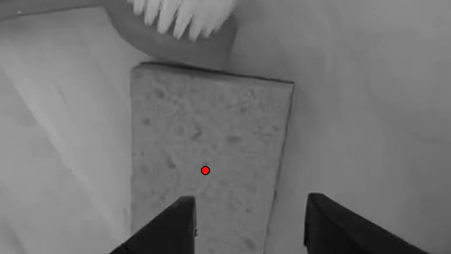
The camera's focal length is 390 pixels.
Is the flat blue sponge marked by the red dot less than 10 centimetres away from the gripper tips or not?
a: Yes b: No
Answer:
a
